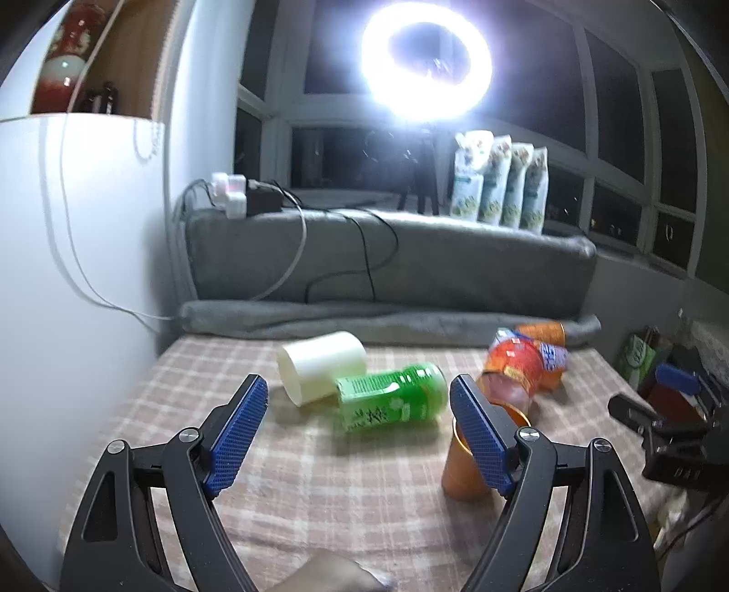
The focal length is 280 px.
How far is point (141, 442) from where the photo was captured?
0.690 feet

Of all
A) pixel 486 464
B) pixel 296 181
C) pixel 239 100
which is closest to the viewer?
pixel 486 464

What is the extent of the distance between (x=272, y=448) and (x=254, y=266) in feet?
0.980

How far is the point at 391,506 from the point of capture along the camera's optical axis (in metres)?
0.197

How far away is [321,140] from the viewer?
40.34 inches

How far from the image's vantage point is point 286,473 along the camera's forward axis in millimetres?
222

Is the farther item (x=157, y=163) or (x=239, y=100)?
(x=239, y=100)

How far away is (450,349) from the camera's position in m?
0.436

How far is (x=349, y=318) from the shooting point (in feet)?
1.440

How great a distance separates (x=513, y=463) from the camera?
6.3 centimetres

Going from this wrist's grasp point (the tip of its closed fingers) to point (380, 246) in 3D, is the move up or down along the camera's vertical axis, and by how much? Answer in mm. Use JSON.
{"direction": "up", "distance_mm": 122}

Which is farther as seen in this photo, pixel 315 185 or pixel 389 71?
pixel 315 185

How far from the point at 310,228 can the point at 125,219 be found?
30.5 centimetres

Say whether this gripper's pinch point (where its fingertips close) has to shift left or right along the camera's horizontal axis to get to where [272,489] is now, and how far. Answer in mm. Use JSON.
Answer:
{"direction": "left", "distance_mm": 78}

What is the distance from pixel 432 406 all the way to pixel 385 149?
3.534 ft

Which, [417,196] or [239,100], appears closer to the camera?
[417,196]

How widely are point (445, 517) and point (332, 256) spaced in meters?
0.381

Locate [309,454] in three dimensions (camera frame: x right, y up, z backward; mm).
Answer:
(-50, -151, -248)

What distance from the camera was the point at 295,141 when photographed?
3.356 feet

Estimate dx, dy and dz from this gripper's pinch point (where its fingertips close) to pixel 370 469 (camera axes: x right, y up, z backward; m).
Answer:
(0.011, -0.125, -0.105)

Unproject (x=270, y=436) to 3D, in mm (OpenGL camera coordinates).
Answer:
(-93, -141, -262)

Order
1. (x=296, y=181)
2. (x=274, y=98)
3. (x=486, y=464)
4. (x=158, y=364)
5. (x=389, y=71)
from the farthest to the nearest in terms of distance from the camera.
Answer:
(x=296, y=181) > (x=274, y=98) > (x=389, y=71) > (x=158, y=364) > (x=486, y=464)

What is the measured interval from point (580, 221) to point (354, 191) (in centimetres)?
119.5

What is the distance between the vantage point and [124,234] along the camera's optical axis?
0.303 meters

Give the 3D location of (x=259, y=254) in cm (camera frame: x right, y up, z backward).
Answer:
(-16.4, 8.0, -43.5)

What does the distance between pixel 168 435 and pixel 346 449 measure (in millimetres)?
200

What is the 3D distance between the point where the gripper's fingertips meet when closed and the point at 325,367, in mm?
174
